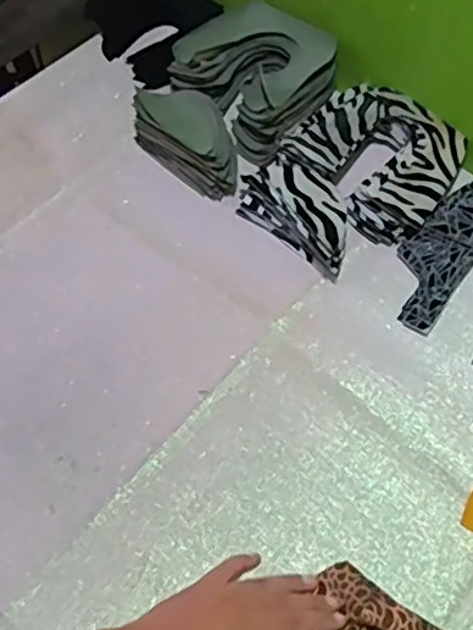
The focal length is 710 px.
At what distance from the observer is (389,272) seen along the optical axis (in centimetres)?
66.9

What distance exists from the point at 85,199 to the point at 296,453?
35.1 centimetres

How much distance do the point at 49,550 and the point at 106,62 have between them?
54.7 cm

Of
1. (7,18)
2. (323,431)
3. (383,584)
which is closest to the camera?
(383,584)

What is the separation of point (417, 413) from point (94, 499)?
0.912 ft

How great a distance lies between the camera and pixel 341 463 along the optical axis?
590mm

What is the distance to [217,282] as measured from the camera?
2.249 feet

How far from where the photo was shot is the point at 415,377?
0.620m

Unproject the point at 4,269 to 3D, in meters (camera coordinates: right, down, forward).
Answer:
(-0.227, -0.046, 0.726)

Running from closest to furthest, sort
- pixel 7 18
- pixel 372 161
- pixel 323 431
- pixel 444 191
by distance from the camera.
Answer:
pixel 323 431 < pixel 444 191 < pixel 372 161 < pixel 7 18

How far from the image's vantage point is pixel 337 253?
64.2 centimetres

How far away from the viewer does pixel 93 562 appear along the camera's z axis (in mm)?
576

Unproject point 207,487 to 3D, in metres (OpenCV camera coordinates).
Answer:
(-0.022, 0.140, 0.593)

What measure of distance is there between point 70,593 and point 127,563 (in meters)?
0.046

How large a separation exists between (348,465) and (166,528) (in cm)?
15.3

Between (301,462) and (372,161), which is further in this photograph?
(372,161)

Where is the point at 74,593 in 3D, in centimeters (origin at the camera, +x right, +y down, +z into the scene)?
(-12.0, 20.9, 56.4)

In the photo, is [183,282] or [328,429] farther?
[183,282]

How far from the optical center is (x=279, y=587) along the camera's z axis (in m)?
0.524

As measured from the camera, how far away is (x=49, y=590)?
22.35 inches

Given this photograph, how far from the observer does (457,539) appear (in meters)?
0.550

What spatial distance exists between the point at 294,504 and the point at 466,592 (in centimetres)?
14.6

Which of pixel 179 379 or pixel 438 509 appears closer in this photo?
pixel 438 509
